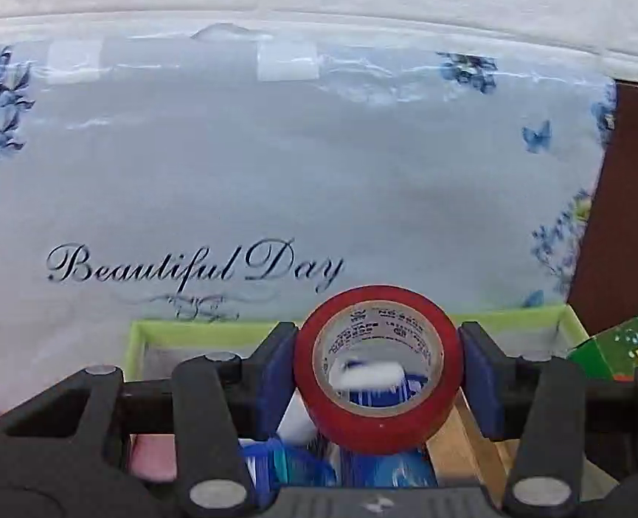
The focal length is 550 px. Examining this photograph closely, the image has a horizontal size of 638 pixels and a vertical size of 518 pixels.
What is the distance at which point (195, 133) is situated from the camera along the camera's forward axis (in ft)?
0.85

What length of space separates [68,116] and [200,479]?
0.759 ft

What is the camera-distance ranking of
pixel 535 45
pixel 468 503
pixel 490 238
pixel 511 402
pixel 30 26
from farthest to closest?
1. pixel 490 238
2. pixel 535 45
3. pixel 30 26
4. pixel 511 402
5. pixel 468 503

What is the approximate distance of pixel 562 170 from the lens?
0.956ft

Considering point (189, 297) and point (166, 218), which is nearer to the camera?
point (166, 218)

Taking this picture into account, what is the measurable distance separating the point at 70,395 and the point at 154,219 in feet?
0.66

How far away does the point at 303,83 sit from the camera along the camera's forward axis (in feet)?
0.83

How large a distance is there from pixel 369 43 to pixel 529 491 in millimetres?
242

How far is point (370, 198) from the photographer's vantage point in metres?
0.29

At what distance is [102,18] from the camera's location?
24.5 centimetres

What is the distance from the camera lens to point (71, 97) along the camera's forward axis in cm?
24.3

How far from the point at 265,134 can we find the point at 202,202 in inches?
1.94

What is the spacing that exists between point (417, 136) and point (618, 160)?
133 mm

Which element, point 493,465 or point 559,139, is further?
point 559,139

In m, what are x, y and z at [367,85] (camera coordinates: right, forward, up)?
(0.023, 0.256, 0.084)

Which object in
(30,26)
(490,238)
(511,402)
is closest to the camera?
(511,402)

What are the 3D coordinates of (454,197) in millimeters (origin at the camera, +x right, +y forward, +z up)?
(74, 293, 33)

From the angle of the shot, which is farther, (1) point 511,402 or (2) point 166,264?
(2) point 166,264

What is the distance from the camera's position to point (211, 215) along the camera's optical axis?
0.932ft

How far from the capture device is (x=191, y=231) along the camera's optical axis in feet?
0.94

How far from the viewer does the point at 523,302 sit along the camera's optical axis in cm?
34.1

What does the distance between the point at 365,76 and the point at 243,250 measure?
113 millimetres

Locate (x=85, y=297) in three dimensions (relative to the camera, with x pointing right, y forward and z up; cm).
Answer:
(-13.9, 30.5, -2.5)
